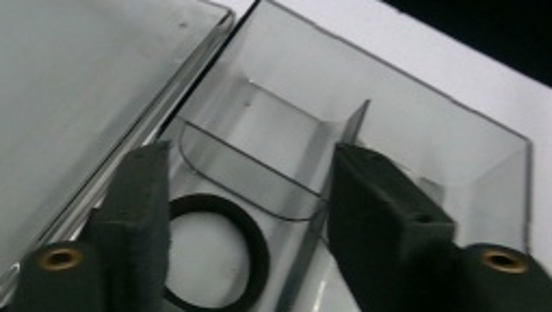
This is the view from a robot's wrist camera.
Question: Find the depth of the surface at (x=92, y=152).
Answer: 6.8 inches

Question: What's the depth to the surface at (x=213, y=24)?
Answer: 9.2 inches

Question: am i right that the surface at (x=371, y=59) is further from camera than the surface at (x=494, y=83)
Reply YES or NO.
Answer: NO

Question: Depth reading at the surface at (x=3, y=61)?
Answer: 7.1 inches

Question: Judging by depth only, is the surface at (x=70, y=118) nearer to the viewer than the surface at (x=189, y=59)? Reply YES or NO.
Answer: YES

